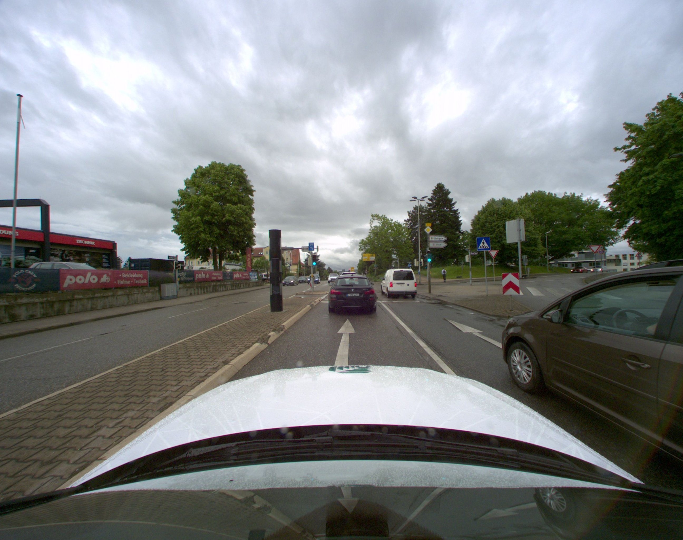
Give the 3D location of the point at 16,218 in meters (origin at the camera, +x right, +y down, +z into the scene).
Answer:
(-13.51, -2.02, 10.47)

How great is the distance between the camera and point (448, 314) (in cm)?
907

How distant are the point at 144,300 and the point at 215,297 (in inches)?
189

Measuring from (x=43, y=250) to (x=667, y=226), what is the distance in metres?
52.9

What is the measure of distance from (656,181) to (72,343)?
30.7 meters

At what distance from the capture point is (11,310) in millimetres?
9478

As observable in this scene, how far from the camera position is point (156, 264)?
30653 mm

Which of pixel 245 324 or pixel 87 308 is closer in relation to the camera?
pixel 245 324

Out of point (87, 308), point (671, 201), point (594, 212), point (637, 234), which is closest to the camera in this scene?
point (87, 308)

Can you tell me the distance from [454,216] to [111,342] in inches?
2318

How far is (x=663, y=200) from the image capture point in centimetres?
1789

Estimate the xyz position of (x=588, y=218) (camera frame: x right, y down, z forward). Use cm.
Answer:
(5171, -1058, 5458)

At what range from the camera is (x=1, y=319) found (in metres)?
9.22

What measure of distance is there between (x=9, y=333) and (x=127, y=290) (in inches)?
288

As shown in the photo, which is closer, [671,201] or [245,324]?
[245,324]

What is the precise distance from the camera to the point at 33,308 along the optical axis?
33.4ft

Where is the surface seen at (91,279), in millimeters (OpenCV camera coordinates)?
(-12715, 540, 12760)

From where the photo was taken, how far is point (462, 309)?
10053 mm

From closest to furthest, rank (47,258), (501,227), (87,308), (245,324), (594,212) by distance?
(245,324) → (87,308) → (47,258) → (501,227) → (594,212)

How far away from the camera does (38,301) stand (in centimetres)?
1041

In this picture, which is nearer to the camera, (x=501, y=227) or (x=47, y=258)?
(x=47, y=258)

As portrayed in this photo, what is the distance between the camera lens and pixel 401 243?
50685mm

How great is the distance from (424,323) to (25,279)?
15220 mm
